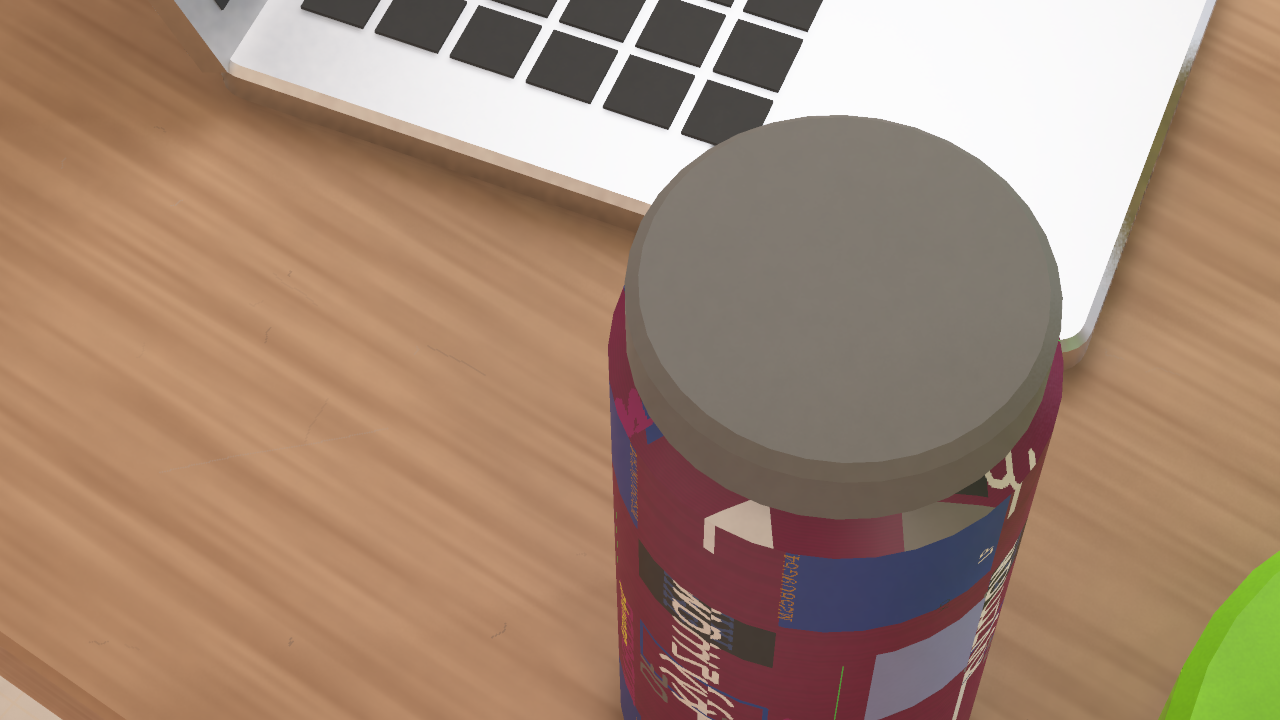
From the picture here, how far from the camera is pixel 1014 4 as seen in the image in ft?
1.784

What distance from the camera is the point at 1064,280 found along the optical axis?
0.504 meters

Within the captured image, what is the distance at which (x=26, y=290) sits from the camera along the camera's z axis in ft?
1.703

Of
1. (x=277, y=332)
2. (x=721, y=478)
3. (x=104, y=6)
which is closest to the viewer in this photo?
(x=721, y=478)

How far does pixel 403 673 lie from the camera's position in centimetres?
47.1

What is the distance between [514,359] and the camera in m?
0.509

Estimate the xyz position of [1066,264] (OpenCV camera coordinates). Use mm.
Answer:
(92, -21, 506)

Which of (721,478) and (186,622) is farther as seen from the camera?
(186,622)

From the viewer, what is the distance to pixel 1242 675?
17.00 inches

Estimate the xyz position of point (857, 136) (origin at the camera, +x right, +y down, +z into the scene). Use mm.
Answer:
(33, -33, 352)

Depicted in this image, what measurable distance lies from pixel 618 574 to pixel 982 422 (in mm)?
98

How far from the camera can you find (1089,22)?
0.541 metres

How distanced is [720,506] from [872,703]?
0.064 m

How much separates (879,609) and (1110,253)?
7.00 inches

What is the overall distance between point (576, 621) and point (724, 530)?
141 mm

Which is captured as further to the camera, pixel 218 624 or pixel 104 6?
pixel 104 6

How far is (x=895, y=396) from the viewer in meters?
0.329
